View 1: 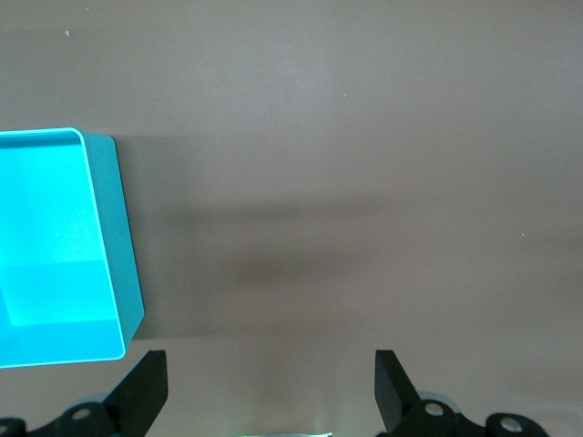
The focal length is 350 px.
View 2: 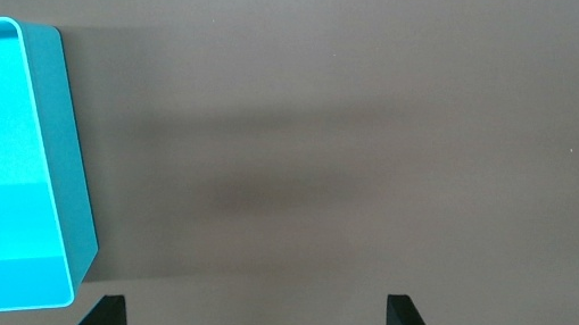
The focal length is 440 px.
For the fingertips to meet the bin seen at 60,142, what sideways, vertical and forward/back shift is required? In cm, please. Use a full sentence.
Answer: The end effector reaches the bin seen at 60,142 with its fingertips after moving 24.6 cm left, 2.5 cm up and 33.7 cm forward.
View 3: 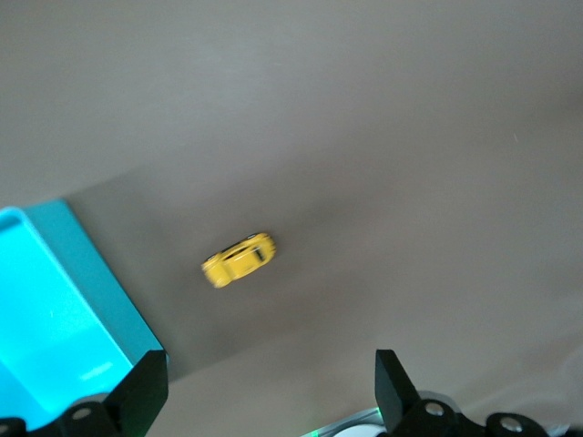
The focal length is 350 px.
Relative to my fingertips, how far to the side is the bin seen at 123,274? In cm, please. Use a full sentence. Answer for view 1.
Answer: The side offset from the fingertips to the bin seen at 123,274 works out to 24.1 cm left.
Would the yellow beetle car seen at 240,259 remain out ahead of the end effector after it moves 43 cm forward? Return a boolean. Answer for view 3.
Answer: False
